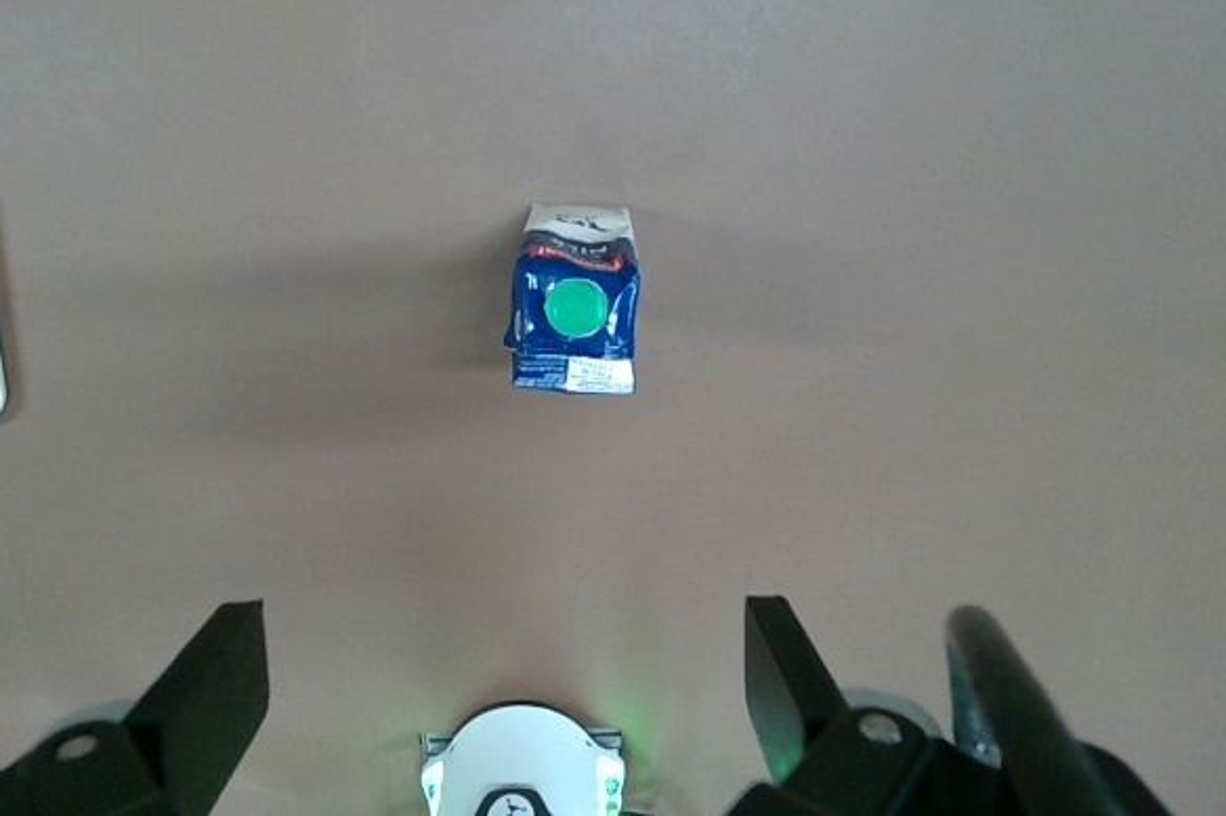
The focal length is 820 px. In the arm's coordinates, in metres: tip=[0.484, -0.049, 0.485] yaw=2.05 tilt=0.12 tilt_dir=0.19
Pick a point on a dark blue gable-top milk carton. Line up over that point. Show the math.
Dark blue gable-top milk carton: at (576, 280)
Going straight down, the gripper lands at: (551, 304)
Gap right in the picture ~ 0.014 m
Gap up in the picture ~ 0.013 m
Picture right, in the arm's axes = (cos(yaw), sin(yaw)) = (cos(2.05), sin(2.05)) = (-0.461, 0.887)
Picture up, in the arm's axes = (-sin(yaw), cos(yaw)) = (-0.887, -0.461)
Move = gap right * picture right + gap up * picture up = 0.014 * (-0.461, 0.887) + 0.013 * (-0.887, -0.461) = (-0.018, 0.006) m
Target = tip + move = (0.484, -0.049) + (-0.018, 0.006) = (0.466, -0.043) m
Length of the move = sqrt((-0.018)**2 + 0.006**2) = 0.019 m
Already lined up (within 0.02 m)? 0.019 < 0.02, so yes
